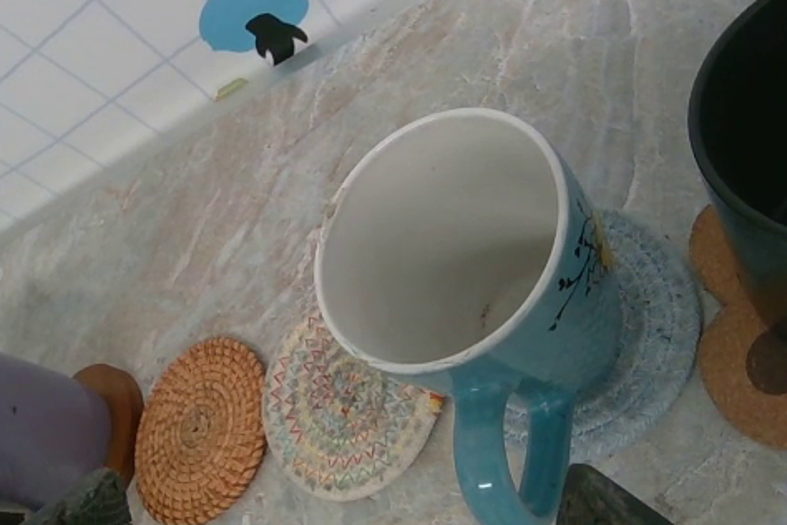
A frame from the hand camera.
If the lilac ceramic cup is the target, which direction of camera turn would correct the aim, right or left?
Left
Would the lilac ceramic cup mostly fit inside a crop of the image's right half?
No
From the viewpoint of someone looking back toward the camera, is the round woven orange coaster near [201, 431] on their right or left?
Right
